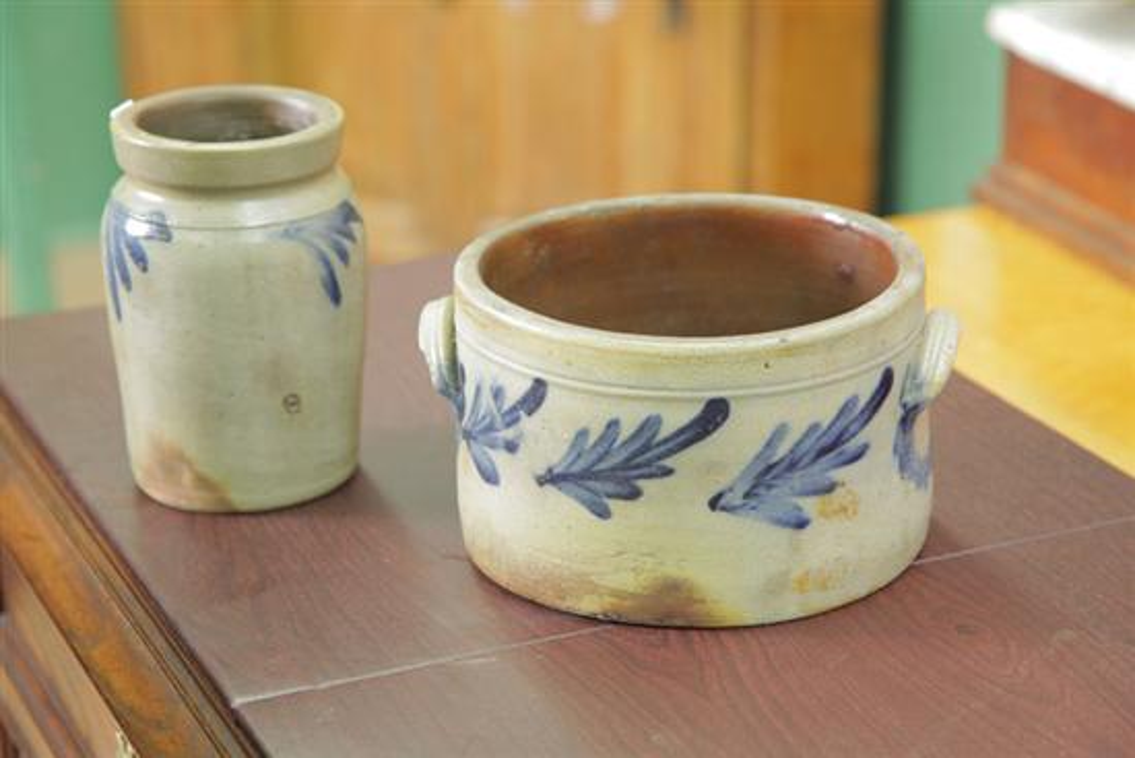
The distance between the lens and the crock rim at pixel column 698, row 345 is 5.5ft.
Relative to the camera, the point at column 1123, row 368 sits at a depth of 7.2ft.
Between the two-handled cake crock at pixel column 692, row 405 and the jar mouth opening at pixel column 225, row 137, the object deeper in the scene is the jar mouth opening.
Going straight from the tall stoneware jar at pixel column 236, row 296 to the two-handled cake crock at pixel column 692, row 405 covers 1.0ft.
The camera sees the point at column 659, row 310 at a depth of 6.3ft.
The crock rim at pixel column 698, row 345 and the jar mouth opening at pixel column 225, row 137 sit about 1.3ft from each other.
